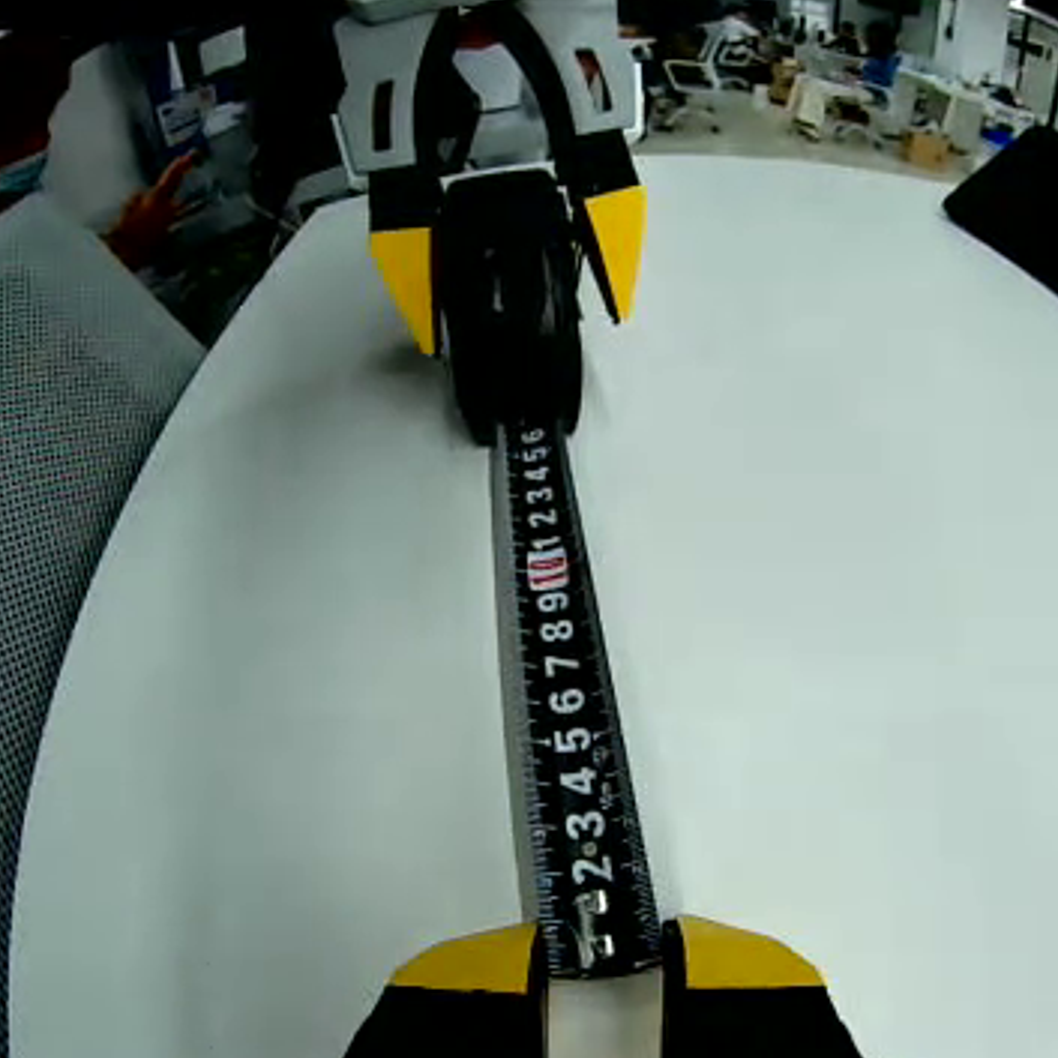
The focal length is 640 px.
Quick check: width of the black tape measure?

2.5 cm

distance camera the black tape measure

13.5 cm

